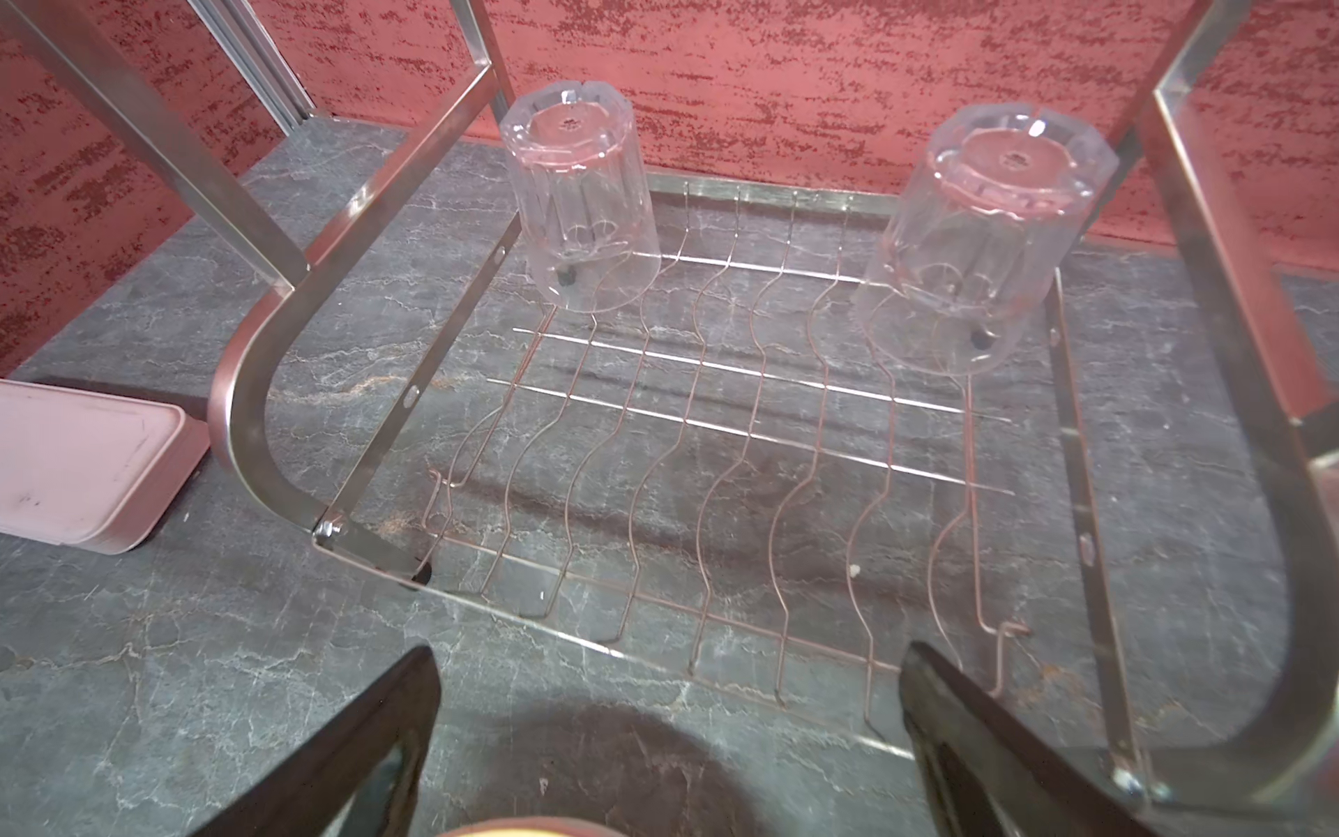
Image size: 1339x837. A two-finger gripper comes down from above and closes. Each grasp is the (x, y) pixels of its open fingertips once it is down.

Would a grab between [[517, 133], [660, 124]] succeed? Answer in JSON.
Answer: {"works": false, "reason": "slips"}

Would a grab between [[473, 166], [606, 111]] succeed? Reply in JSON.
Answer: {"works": false, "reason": "slips"}

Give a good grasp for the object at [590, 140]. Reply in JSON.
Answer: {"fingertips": [[500, 199], [658, 156]]}

